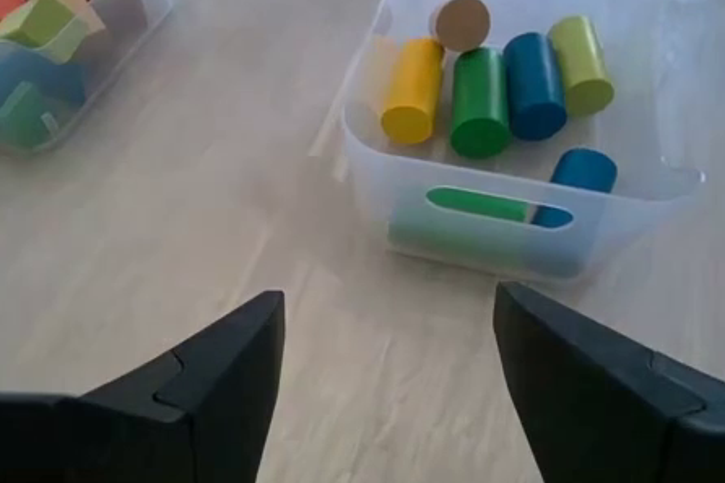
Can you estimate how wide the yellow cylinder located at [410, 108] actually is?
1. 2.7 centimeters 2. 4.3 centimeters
1.

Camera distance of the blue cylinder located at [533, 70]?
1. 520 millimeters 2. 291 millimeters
2.

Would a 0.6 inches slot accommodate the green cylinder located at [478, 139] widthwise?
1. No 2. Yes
1.

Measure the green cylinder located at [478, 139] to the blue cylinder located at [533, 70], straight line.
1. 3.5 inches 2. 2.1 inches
2.

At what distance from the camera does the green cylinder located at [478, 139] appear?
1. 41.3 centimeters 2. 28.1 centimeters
2.

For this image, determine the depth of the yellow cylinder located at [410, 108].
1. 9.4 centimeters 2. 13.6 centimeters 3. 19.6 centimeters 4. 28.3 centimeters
4.

